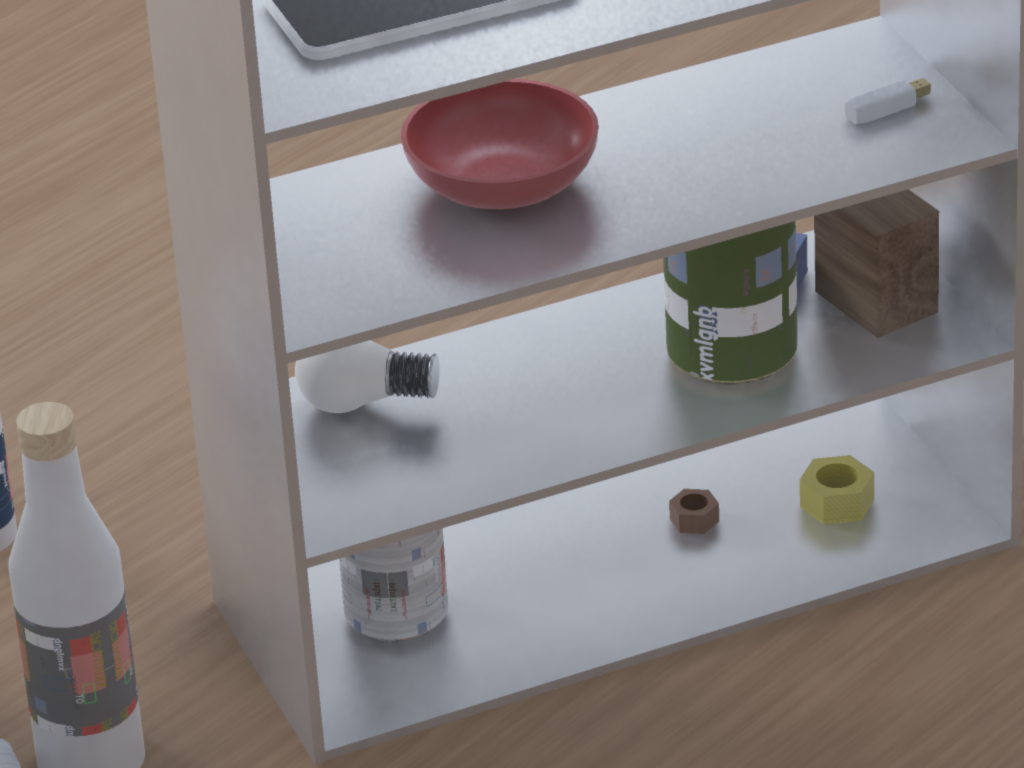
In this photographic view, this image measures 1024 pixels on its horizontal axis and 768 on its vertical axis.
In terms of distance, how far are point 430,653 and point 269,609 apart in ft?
0.37

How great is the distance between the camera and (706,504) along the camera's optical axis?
8.427 ft

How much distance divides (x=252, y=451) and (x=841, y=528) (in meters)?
0.39

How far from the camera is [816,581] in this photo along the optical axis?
8.256ft

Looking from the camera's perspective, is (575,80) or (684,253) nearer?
(684,253)

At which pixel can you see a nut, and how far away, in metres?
(837, 489), 2.554 metres

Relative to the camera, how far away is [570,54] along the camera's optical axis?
2235mm

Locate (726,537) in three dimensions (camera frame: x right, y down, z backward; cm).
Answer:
(12.5, 9.0, -255.5)

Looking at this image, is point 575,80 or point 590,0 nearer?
point 590,0

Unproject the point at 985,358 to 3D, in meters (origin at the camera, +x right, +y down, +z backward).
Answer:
(0.266, -0.014, -2.459)

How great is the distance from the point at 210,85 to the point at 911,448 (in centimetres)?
58.2

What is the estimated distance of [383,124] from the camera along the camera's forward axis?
2.97 metres

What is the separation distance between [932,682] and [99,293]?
0.66 metres

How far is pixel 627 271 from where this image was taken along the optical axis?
280.4 centimetres

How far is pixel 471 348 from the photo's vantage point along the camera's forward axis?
249.3 cm

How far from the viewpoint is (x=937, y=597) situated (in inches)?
98.77

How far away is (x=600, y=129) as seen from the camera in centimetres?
242.7

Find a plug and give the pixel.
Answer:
(885, 100)

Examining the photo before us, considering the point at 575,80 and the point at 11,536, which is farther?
the point at 575,80
